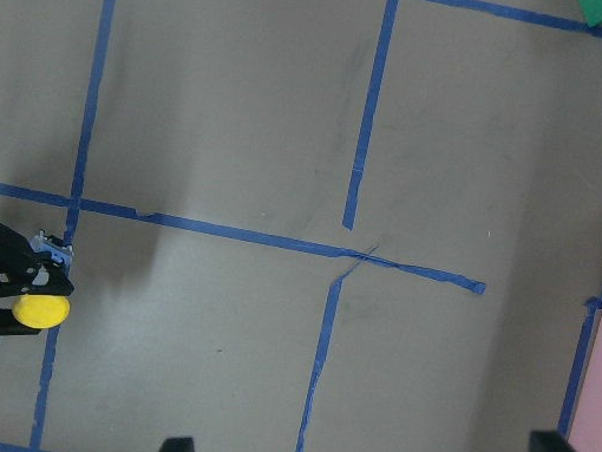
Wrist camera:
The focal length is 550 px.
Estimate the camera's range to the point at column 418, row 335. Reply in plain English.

Roughly 49.7 cm from the viewpoint.

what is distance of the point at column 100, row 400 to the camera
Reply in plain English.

50.2 cm from the camera.

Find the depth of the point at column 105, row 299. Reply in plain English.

Looks like 49.9 cm.

